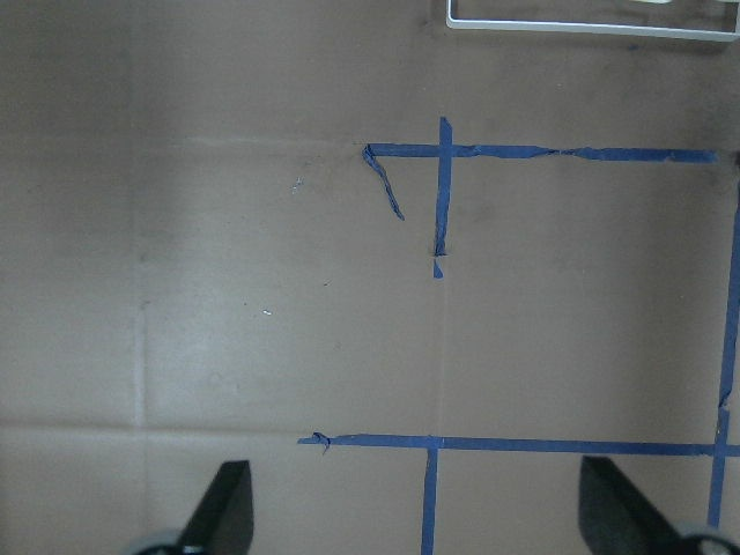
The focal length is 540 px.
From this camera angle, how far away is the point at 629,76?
422 mm

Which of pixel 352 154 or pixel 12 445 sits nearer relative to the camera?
pixel 352 154

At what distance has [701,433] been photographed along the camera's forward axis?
44.8cm

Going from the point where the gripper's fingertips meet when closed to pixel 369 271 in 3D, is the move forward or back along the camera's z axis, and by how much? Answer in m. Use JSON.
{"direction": "forward", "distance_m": 0.280}

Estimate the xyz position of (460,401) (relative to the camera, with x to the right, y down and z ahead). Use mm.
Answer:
(74, 104, 449)

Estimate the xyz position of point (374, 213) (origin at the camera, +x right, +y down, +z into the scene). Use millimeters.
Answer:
(1, -52, 436)

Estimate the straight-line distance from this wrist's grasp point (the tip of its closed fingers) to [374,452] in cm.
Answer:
30.8

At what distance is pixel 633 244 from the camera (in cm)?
43.5

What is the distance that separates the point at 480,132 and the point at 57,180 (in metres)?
0.345

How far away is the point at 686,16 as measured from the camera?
1.365 feet

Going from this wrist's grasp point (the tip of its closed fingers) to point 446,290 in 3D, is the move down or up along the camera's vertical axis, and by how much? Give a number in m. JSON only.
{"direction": "up", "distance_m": 0.047}

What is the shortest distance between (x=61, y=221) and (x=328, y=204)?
220mm

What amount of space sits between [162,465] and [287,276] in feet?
0.641

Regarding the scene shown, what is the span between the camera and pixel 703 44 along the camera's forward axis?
1.374 feet

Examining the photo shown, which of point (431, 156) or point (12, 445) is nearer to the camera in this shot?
point (431, 156)

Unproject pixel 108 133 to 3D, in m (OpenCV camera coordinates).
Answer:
(-0.213, -0.116, 0.433)

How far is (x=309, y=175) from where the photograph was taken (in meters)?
0.434

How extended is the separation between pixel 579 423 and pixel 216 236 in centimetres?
33.9

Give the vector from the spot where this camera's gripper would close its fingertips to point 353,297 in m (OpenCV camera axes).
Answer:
(-0.028, -0.041, 0.283)

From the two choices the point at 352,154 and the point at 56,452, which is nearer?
the point at 352,154

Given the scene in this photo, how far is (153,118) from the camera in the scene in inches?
16.97

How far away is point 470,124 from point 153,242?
274 millimetres

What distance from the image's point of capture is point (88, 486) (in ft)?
1.516

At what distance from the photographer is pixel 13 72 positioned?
1.407ft

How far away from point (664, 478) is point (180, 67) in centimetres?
52.2
